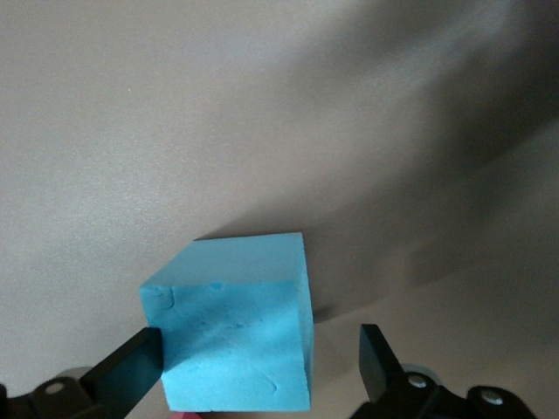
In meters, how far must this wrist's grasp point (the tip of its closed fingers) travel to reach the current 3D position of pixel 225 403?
0.03

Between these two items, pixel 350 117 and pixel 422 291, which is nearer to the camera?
pixel 350 117

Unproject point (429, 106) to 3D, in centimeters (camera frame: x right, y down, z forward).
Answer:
(7.1, -5.2, 16.2)

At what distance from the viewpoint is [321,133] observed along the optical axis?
0.549 ft

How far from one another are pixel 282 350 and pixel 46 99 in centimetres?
16.6

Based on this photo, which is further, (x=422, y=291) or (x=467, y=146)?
(x=422, y=291)

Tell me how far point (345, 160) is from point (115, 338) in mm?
170

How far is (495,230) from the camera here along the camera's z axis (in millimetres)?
176

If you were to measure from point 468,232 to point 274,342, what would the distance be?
0.12m

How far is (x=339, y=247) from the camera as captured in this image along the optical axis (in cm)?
18.2

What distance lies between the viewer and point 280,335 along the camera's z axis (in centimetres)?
12.7

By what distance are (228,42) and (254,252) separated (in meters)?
0.10

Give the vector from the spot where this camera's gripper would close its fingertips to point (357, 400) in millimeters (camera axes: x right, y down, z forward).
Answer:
(57, 52, 42)

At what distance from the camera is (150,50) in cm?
16.1

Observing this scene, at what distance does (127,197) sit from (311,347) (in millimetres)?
122

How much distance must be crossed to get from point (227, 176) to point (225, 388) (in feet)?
0.32

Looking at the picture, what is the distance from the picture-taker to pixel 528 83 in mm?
158

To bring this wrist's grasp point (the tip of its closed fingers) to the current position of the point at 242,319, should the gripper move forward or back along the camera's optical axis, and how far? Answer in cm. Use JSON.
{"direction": "back", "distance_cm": 3.8}

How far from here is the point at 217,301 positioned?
126 mm

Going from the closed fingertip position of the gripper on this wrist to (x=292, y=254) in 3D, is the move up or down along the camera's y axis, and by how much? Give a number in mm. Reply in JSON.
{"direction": "up", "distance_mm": 44}

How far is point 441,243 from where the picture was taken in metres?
0.18

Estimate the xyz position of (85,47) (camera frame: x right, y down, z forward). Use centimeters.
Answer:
(-9.5, -8.0, 16.2)

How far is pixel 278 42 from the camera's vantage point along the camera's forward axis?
0.16 meters

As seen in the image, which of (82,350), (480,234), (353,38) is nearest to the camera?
(353,38)

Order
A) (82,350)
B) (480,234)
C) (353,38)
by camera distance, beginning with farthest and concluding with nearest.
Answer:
(82,350) > (480,234) > (353,38)

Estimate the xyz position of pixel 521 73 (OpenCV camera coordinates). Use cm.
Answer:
(11.2, -6.5, 15.7)
